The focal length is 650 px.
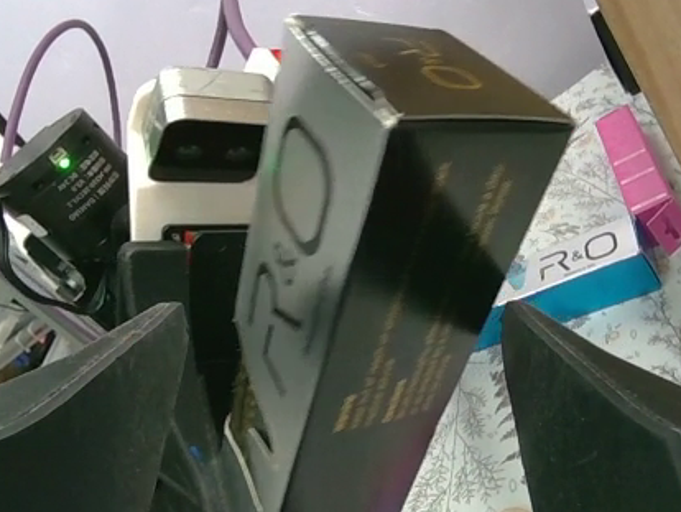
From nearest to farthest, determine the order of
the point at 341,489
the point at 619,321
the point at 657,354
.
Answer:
1. the point at 341,489
2. the point at 657,354
3. the point at 619,321

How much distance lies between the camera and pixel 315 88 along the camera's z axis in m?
0.12

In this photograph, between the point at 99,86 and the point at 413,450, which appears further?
the point at 99,86

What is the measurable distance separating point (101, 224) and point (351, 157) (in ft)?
0.71

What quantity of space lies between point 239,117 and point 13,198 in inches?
4.85

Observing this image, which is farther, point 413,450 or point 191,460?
point 191,460

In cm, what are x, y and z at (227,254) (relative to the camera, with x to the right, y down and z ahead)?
(-4.2, -0.1, 24.1)

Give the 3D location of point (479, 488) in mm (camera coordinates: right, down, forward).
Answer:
(95, 158, 444)

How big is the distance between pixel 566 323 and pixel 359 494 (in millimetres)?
377

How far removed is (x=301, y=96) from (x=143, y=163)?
0.434 ft

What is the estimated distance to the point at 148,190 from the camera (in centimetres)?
23.6

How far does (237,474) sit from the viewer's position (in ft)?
0.61

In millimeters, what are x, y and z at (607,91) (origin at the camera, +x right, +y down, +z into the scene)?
(293, -180, 696)

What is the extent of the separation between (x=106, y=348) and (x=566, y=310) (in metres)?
0.43

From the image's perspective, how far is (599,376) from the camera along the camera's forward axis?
0.10 metres

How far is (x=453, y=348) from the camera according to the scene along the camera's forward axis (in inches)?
5.43

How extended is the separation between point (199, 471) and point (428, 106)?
0.494ft

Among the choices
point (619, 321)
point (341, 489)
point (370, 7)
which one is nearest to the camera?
point (341, 489)

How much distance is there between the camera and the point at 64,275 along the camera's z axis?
347mm

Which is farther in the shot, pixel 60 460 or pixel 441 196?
pixel 441 196

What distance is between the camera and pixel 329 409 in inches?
5.28

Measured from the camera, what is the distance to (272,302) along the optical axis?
0.477 feet

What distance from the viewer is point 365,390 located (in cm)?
13.5
